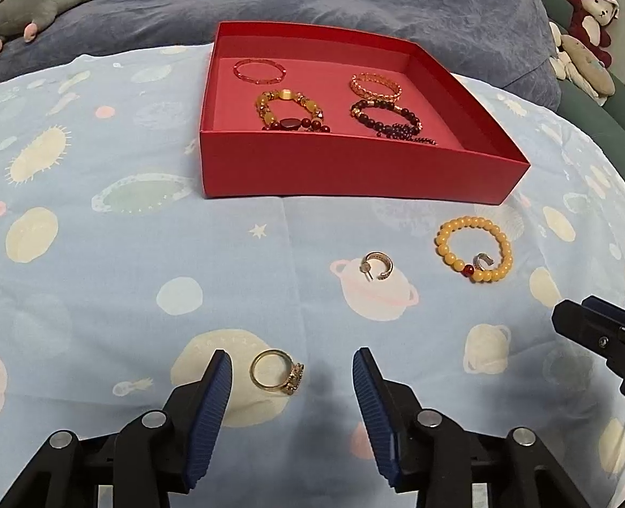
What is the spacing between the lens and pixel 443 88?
0.31m

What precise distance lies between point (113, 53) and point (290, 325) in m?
0.87

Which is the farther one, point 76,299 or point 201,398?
point 76,299

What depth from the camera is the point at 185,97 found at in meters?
0.27

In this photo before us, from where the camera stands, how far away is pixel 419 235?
0.696ft

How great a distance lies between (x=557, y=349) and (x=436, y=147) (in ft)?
0.54

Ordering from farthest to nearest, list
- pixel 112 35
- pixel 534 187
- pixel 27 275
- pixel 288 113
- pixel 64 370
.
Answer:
pixel 112 35
pixel 534 187
pixel 288 113
pixel 27 275
pixel 64 370

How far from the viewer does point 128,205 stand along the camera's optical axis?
0.18 metres

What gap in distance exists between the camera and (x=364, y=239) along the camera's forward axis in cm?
20.0

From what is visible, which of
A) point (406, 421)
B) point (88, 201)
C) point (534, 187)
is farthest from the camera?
point (534, 187)

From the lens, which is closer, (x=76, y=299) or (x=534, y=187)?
(x=76, y=299)

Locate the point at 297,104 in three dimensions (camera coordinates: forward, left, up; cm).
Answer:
(28.2, 1.2, 13.8)

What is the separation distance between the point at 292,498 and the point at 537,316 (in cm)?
19.6

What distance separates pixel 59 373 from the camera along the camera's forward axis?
0.390ft

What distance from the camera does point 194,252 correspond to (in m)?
0.17

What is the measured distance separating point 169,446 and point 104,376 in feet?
0.28

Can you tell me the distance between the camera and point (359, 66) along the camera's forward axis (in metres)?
0.36

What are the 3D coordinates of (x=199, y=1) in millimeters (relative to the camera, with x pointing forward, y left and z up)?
(652, 284, 682)

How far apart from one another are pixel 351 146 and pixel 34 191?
228mm

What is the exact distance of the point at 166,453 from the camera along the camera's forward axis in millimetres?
64

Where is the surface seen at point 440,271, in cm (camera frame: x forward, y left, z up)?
(19.8, -8.1, -1.1)

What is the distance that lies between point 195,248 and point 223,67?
0.24 m

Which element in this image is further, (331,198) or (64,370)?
(331,198)
